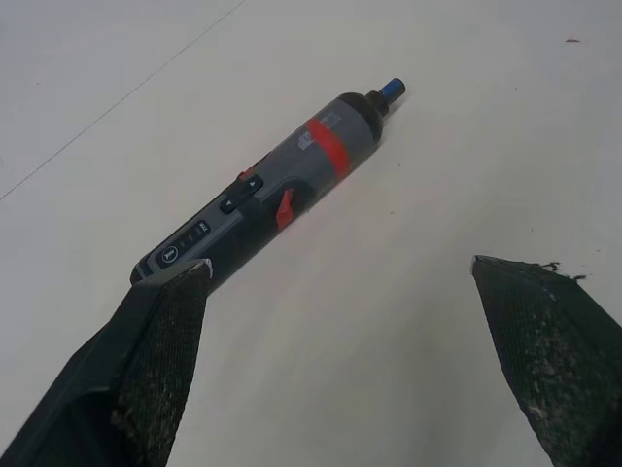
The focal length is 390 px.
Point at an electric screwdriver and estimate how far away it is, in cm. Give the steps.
Position in the image: (273, 192)
Opposite edges: (253, 166), (296, 216)
Apparent span = sqrt((296 - 253)**2 + (216 - 166)**2) = 66 px
True span ~ 3.4 cm
Depth = focal length * true span / apparent span = 390 * 3.4 / 66 = 20.1 cm
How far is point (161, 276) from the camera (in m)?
0.08
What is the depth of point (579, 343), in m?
0.06
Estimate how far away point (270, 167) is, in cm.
19.3
